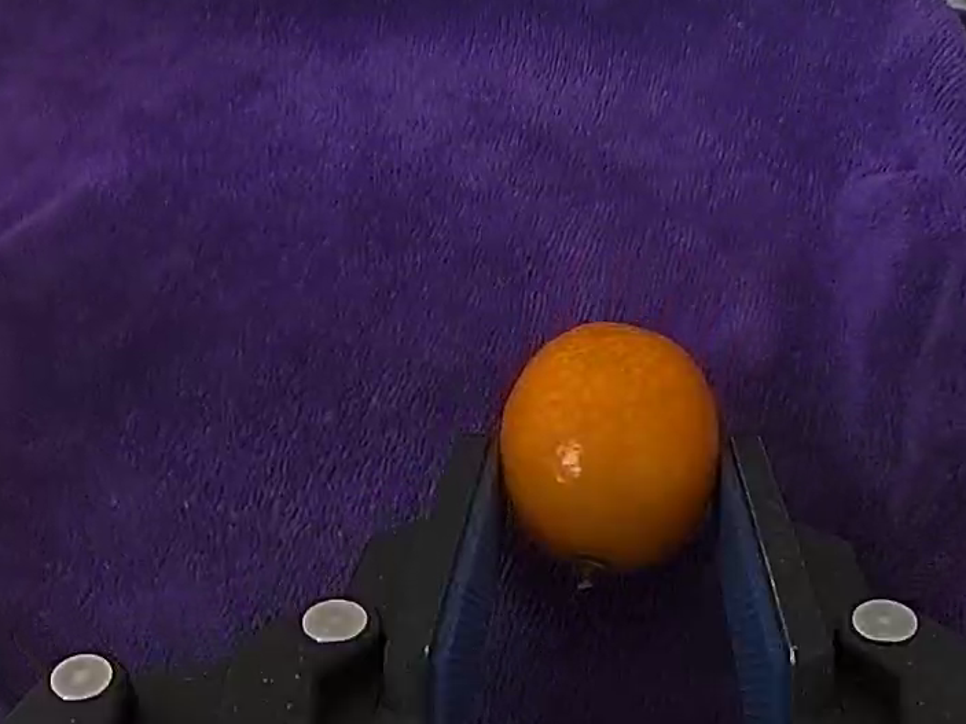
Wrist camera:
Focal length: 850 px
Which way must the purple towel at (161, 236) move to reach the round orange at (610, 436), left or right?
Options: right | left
right

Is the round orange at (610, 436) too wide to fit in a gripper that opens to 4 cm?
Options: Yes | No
No

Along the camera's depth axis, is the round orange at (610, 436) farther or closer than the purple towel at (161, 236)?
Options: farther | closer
closer

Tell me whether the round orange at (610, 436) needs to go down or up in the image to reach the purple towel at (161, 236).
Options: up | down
up

